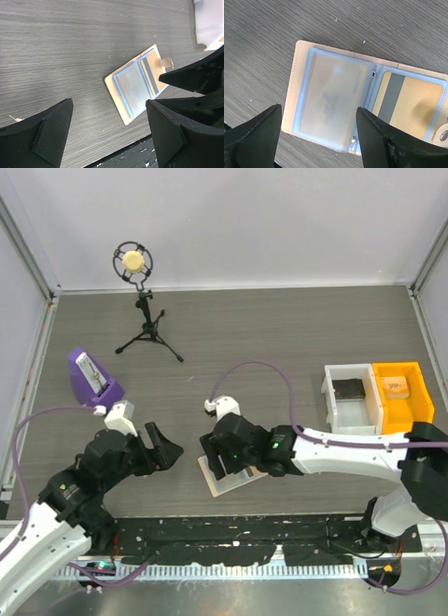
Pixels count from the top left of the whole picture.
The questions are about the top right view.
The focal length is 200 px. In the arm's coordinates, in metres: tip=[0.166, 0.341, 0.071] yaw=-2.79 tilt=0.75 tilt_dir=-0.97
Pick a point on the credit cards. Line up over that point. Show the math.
Credit cards: at (410, 100)
Spot straight below the gripper: (328, 98)
Offset right in the image ~ 0.078 m
Offset up in the image ~ 0.002 m
Image right, in the arm's axes = (cos(yaw), sin(yaw)) = (cos(-2.79), sin(-2.79)) = (-0.939, -0.344)
Image up, in the arm's axes = (-sin(yaw), cos(yaw)) = (0.344, -0.939)
Move = offset right * image right + offset up * image up = 0.078 * (-0.939, -0.344) + 0.002 * (0.344, -0.939) = (-0.073, -0.029) m
Goal = tip + move = (0.166, 0.341) + (-0.073, -0.029) = (0.093, 0.312) m
Distance to move = sqrt((-0.073)**2 + (-0.029)**2) = 0.079 m
Lined up before the move (within 0.02 m)? 0.079 >= 0.02, so no
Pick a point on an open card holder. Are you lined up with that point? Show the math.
Open card holder: at (372, 77)
Spot straight below the gripper: (328, 98)
Offset right in the image ~ 0.042 m
Offset up in the image ~ 0.023 m
Image right, in the arm's axes = (cos(yaw), sin(yaw)) = (cos(-2.79), sin(-2.79)) = (-0.939, -0.344)
Image up, in the arm's axes = (-sin(yaw), cos(yaw)) = (0.344, -0.939)
Move = offset right * image right + offset up * image up = 0.042 * (-0.939, -0.344) + 0.023 * (0.344, -0.939) = (-0.032, -0.036) m
Goal = tip + move = (0.166, 0.341) + (-0.032, -0.036) = (0.134, 0.305) m
Distance to move = sqrt((-0.032)**2 + (-0.036)**2) = 0.048 m
Lined up (within 0.02 m)? 0.048 >= 0.02, so no
